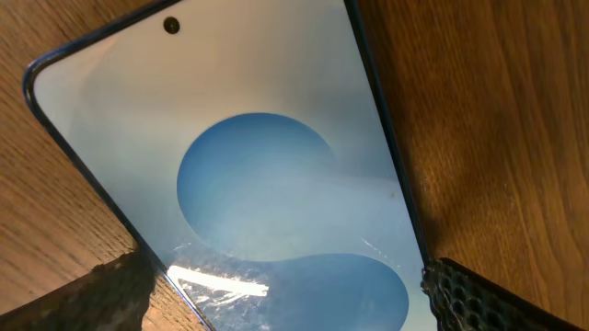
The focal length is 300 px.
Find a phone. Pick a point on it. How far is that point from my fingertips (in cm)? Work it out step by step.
Where the fingertips would meet: pixel (291, 272), depth ≈ 9.5 cm
Phone: pixel (209, 107), depth ≈ 7.8 cm
Ahead = object depth - fingertip depth = 7.8 - 9.5 = -1.7 cm
Right of the fingertips ≈ -2.1 cm
Down from the fingertips ≈ -4.9 cm
Total distance = √(ahead² + right² + down²) = √((-1.7)² + (-2.1)² + (-4.9)²) = 5.6 cm
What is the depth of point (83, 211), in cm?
9.3
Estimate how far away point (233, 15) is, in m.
0.07
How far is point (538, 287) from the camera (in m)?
0.12
